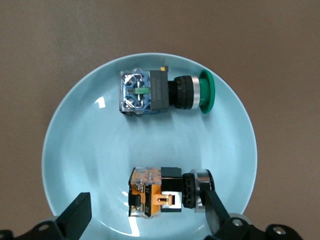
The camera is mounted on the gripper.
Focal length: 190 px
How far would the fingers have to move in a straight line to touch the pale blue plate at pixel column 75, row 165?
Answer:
The separation between the fingertips and the pale blue plate at pixel column 75, row 165 measures 70 mm.
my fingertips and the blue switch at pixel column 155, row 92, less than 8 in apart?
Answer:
yep
